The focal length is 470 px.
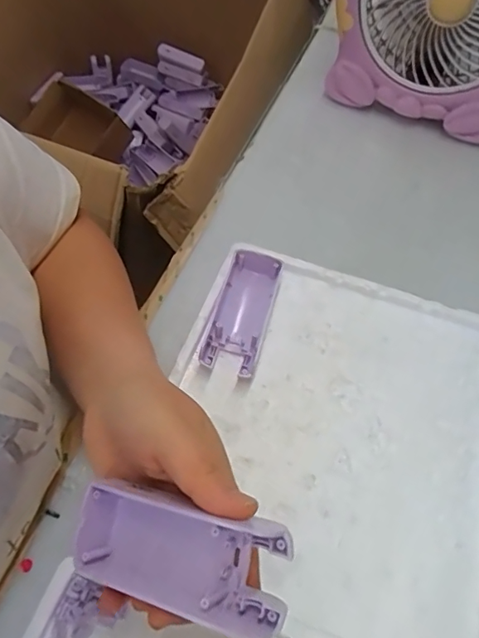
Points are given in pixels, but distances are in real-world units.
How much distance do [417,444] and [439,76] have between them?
43.5 cm

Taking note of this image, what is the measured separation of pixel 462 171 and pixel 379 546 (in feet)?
1.41

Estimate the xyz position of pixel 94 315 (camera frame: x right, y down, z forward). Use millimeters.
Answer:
(-101, -3, 330)

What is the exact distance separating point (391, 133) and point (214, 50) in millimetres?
615

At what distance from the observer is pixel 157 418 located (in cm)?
23.5

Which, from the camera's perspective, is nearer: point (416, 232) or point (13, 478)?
point (13, 478)

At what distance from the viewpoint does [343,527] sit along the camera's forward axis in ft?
1.04

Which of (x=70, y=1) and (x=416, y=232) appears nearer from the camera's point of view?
(x=416, y=232)

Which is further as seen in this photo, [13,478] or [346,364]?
[346,364]

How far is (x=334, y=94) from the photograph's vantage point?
1.955 feet

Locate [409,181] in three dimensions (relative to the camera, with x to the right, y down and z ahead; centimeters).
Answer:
(19.3, -15.6, 53.7)

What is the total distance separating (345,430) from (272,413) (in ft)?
0.18

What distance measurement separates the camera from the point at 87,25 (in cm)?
104.2

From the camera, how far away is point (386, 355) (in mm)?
392

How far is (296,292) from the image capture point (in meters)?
0.42

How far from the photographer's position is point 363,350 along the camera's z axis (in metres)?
0.39

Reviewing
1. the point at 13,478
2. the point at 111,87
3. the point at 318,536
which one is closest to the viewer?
the point at 13,478

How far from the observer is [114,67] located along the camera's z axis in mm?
1114

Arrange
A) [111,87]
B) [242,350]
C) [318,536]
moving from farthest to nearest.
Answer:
[111,87], [242,350], [318,536]

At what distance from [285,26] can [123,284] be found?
0.70m

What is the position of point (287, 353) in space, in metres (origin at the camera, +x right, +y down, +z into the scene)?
(0.040, 0.028, 0.387)

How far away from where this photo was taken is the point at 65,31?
1.04 metres

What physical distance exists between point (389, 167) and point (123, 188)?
11.89 inches
